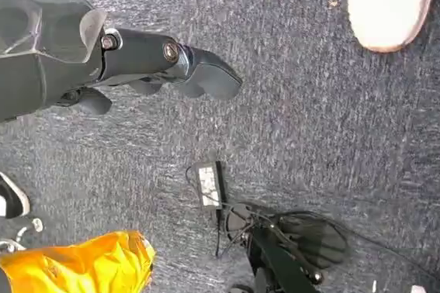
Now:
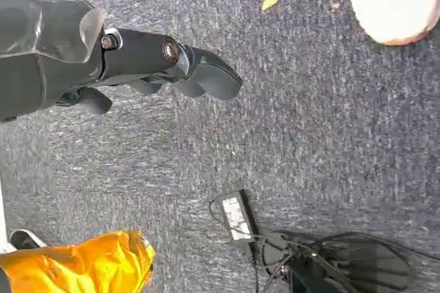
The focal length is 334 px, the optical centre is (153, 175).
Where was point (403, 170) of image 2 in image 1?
[360, 163]
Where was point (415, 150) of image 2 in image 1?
[373, 148]
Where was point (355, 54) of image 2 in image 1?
[341, 53]
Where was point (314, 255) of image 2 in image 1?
[272, 226]
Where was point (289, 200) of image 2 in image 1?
[258, 176]
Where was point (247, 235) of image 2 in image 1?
[216, 202]
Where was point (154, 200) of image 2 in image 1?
[133, 159]
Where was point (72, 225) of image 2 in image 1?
[48, 173]
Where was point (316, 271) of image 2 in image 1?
[271, 240]
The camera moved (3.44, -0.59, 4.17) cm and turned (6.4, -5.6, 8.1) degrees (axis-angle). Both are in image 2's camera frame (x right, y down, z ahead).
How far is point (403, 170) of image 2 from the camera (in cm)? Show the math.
In image 1: (360, 163)
Lens distortion: too large to triangulate
Depth ~ 52.4 cm
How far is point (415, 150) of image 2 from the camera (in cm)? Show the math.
In image 1: (373, 148)
Lens distortion: too large to triangulate
Depth ~ 51.2 cm
